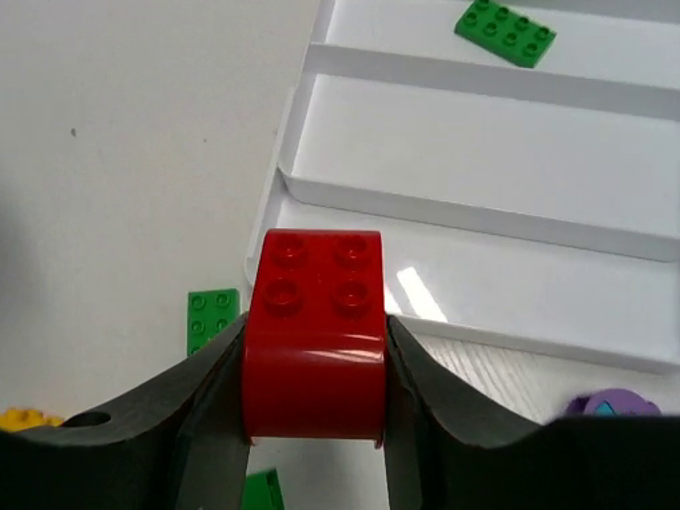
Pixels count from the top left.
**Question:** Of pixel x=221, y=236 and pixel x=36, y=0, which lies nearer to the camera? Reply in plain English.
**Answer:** Pixel x=221, y=236 is closest.

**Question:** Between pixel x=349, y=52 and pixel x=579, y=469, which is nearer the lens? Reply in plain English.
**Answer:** The nearer one is pixel x=579, y=469.

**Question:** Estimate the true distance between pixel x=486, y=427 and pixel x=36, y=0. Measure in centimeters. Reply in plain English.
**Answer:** I get 50.6 centimetres.

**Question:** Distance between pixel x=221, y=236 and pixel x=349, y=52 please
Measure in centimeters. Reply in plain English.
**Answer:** Close to 15.2 centimetres.

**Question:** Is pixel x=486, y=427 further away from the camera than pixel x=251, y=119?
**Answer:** No

